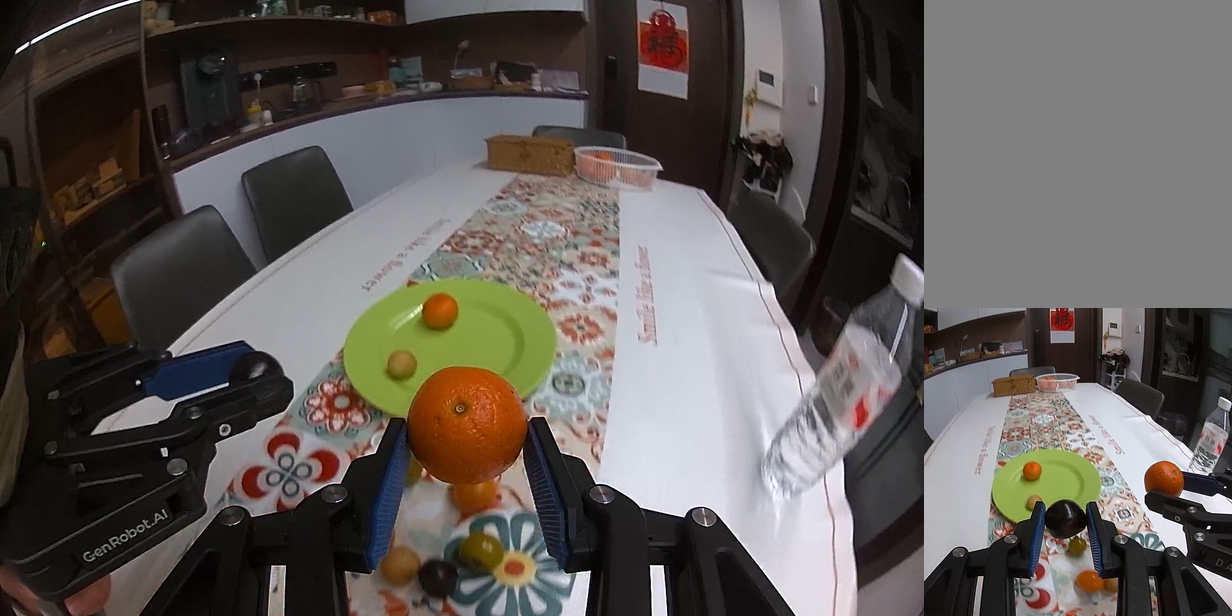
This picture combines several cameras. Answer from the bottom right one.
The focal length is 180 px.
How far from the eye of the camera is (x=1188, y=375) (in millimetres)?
2091

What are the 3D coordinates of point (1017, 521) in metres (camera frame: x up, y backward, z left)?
(-0.098, -0.266, 0.099)

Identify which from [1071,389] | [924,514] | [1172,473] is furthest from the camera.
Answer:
[1071,389]

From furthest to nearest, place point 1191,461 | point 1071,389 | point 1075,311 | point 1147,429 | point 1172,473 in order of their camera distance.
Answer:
point 1075,311 → point 1071,389 → point 1147,429 → point 1191,461 → point 1172,473

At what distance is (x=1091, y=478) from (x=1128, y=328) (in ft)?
7.467

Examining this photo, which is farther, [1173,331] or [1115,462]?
[1173,331]

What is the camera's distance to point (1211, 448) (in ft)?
0.979

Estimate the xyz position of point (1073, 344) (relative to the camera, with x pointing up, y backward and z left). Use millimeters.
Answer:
(1610, -2014, 36)

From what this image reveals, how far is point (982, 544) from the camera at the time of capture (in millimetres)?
241

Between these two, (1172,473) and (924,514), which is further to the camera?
(924,514)

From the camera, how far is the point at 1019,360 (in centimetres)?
160.4

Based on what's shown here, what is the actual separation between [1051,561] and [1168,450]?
0.457 meters

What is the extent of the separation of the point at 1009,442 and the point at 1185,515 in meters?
0.498

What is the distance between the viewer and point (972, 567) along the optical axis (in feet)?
0.185

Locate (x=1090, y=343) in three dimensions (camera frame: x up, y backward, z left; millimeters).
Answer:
(1661, -2050, -203)

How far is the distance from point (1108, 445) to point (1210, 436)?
0.285 metres

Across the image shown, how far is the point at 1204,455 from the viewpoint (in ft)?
1.040

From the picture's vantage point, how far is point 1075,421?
0.626 metres

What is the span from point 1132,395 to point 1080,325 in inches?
72.71

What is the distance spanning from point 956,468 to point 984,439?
6.10 inches

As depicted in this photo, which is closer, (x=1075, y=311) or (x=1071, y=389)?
(x=1071, y=389)

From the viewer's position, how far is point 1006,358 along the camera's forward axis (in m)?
1.539

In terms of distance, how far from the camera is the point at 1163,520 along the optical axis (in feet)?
0.970
